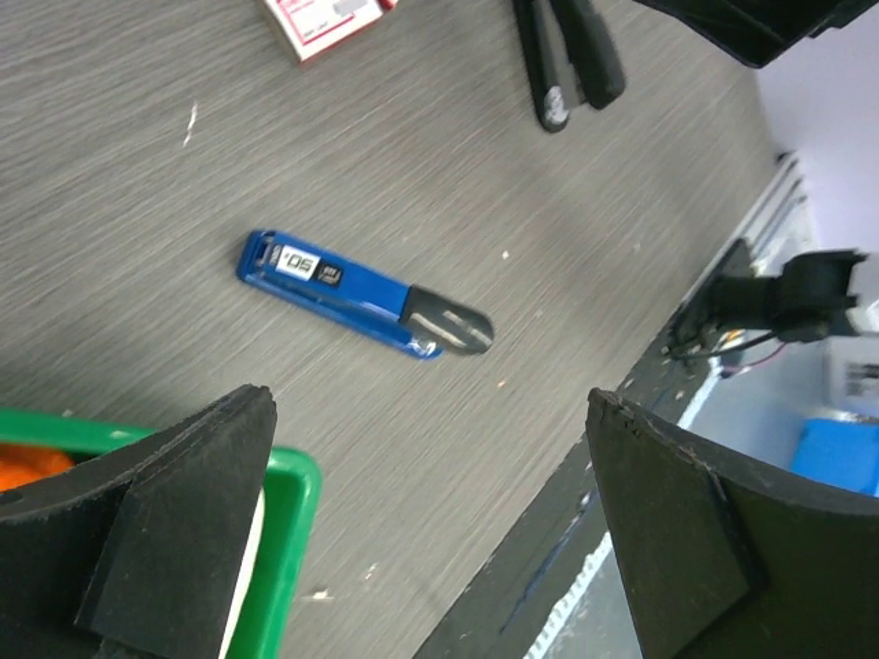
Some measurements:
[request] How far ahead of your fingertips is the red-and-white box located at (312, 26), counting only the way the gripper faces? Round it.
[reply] 25 centimeters
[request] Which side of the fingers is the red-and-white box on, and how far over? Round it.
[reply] left by 7 centimeters
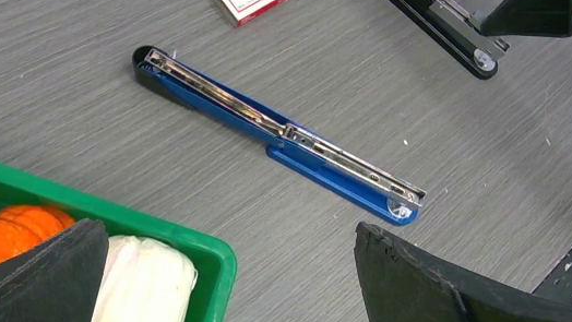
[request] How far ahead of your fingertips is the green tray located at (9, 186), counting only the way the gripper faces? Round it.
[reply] 9 centimeters
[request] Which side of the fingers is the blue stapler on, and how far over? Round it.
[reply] right by 6 centimeters
